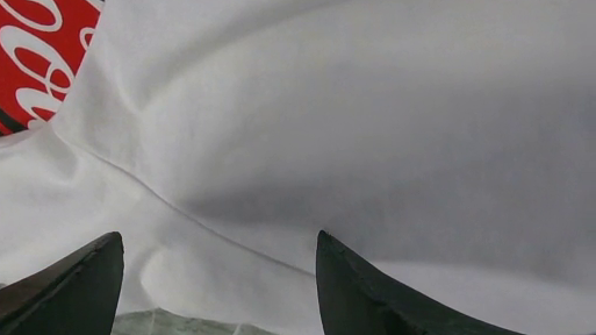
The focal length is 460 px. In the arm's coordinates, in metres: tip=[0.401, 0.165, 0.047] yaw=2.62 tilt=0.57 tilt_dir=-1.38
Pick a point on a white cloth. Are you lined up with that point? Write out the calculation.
White cloth: at (372, 78)
Going straight down, the gripper lands at: (252, 202)
Error right in the image ≈ 0.039 m
Error up in the image ≈ 0.051 m
Image right, in the arm's axes = (cos(yaw), sin(yaw)) = (cos(2.62), sin(2.62)) = (-0.867, 0.498)
Image up, in the arm's axes = (-sin(yaw), cos(yaw)) = (-0.498, -0.867)
Move = error right × image right + error up × image up = 0.039 × (-0.867, 0.498) + 0.051 × (-0.498, -0.867) = (-0.059, -0.025) m
New position = tip + move = (0.401, 0.165) + (-0.059, -0.025) = (0.342, 0.140) m
Distance to move = √((-0.059)² + (-0.025)²) = 0.064 m
Lined up (within 0.02 m)? 0.064 ≥ 0.02, so no
